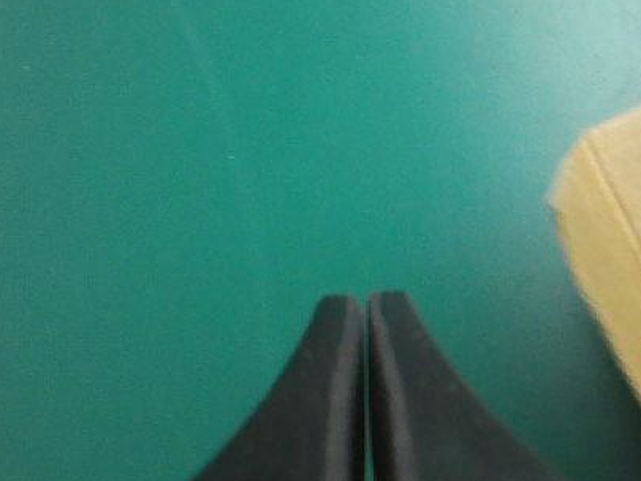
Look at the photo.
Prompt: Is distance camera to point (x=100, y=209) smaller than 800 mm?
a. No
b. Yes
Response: b

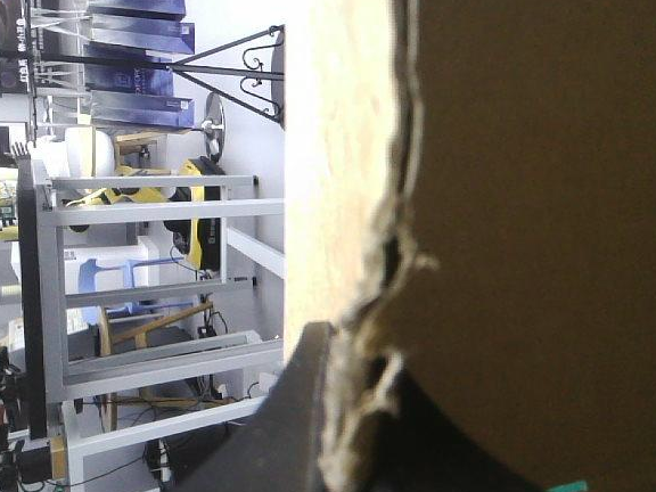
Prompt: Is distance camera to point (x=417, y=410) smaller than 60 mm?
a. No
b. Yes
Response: a

